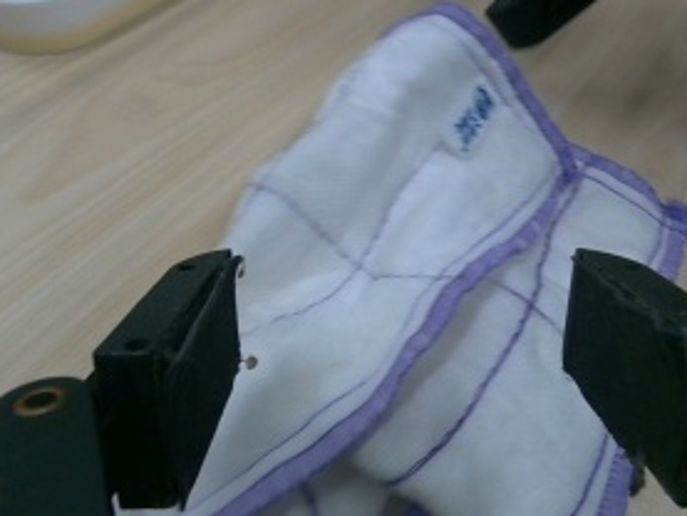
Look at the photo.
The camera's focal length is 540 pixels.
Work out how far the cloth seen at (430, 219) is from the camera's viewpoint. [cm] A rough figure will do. about 16 cm
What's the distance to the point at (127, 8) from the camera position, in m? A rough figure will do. about 0.24 m
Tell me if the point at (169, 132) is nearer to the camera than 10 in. yes
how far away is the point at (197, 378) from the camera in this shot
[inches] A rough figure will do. about 3 in
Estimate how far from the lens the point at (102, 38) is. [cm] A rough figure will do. about 24 cm
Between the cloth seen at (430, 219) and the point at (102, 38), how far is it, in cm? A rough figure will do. about 18 cm
